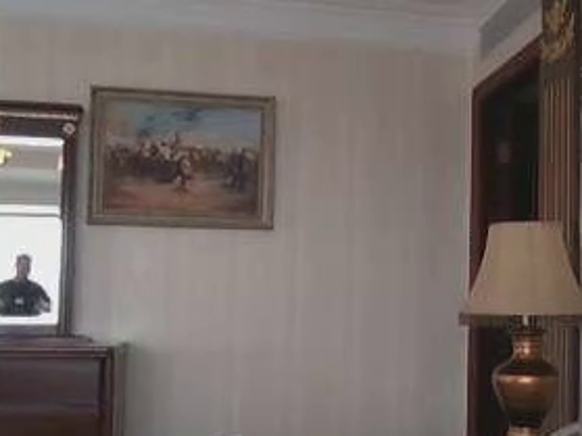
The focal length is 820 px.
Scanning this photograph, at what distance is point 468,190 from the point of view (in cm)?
382.6

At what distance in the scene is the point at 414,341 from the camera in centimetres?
371.8

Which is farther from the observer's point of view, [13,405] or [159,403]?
[159,403]

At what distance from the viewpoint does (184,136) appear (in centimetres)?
371.4

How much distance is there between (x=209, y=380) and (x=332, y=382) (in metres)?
0.543

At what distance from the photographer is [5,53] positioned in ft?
12.098

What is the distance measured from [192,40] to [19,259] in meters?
1.206

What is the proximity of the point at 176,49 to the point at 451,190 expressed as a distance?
4.591ft

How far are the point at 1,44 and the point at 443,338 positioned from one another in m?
2.316

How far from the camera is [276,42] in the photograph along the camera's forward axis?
3.813 metres

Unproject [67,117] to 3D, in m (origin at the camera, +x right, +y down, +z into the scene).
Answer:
(-0.927, -0.415, 3.627)

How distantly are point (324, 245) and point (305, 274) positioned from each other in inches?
6.23

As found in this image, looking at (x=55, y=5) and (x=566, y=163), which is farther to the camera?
(x=55, y=5)

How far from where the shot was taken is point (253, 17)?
12.513ft

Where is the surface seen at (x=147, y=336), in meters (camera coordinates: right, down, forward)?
(-0.611, 0.520, 3.613)

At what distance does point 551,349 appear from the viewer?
268.0 centimetres

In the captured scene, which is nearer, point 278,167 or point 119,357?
point 119,357

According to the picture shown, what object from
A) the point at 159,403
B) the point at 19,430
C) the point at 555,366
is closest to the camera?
the point at 555,366

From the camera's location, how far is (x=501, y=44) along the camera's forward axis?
11.612ft

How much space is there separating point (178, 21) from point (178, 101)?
359 millimetres

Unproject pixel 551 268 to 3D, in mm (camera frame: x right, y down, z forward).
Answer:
(784, 151, 2381)

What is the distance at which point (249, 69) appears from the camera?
3787 mm

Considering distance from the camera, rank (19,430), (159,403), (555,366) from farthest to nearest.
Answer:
(159,403)
(19,430)
(555,366)
